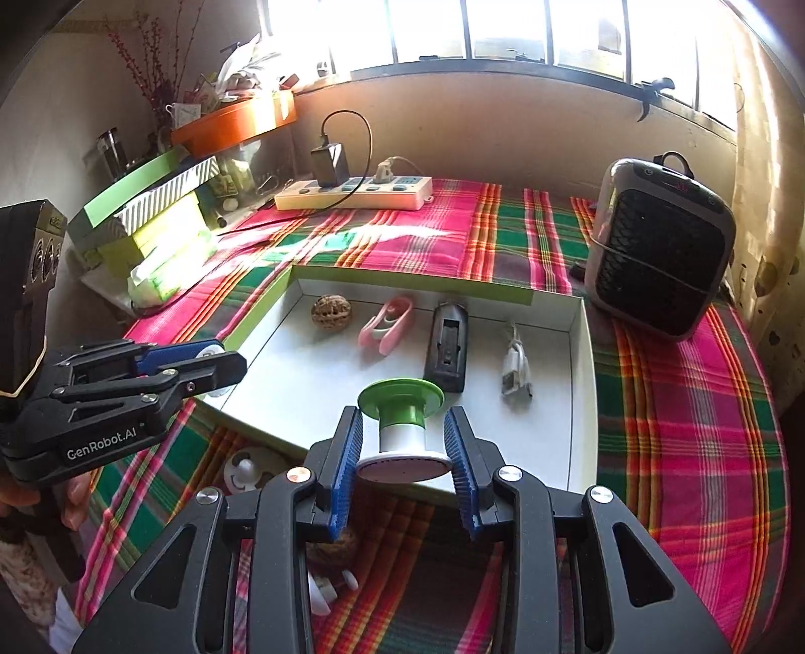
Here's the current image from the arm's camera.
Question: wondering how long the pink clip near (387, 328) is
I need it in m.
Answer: ~0.043 m

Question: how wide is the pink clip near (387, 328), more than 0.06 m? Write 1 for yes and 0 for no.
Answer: 0

